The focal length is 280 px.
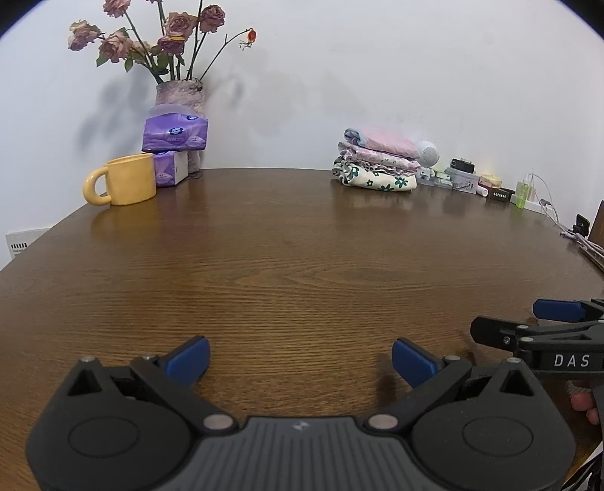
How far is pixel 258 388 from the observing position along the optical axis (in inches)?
5.53

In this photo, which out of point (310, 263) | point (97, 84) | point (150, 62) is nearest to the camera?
point (310, 263)

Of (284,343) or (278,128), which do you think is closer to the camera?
(284,343)

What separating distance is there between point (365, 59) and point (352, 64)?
4.3cm

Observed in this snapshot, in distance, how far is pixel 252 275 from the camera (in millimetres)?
239

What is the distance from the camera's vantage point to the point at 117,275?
22.0 cm

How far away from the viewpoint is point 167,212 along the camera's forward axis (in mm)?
373

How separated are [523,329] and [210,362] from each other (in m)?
0.186

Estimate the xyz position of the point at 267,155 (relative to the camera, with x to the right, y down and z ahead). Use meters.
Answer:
(-0.096, -0.328, 0.724)

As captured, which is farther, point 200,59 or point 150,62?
point 200,59

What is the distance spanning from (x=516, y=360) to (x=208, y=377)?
0.148 metres

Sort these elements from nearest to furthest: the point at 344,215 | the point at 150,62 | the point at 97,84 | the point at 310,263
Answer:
1. the point at 310,263
2. the point at 344,215
3. the point at 150,62
4. the point at 97,84

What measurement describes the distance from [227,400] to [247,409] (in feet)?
0.039

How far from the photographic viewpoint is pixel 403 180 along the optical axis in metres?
0.567

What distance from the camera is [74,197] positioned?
66.9cm

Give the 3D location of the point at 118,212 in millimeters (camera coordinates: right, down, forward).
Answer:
(-294, -99, 374)

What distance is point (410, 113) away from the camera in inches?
27.64

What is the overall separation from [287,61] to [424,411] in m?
0.812

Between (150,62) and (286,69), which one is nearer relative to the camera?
(150,62)

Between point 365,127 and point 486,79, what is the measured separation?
1.725 ft

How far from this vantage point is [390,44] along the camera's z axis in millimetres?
587

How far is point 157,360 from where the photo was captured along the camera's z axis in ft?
0.317

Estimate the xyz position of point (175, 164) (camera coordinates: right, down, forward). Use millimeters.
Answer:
(-251, -216, 485)
